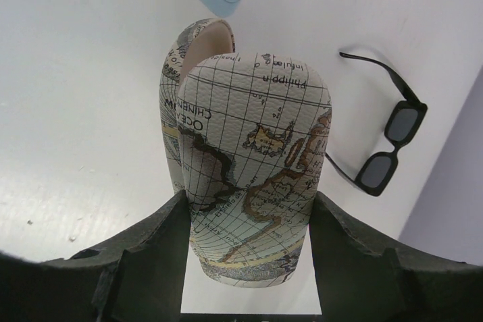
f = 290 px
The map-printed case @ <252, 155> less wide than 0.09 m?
Yes.
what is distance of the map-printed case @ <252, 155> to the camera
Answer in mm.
111 mm.
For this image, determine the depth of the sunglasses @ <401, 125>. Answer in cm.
40.6 cm.
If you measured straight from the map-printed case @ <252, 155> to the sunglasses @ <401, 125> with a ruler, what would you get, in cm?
36.4 cm.
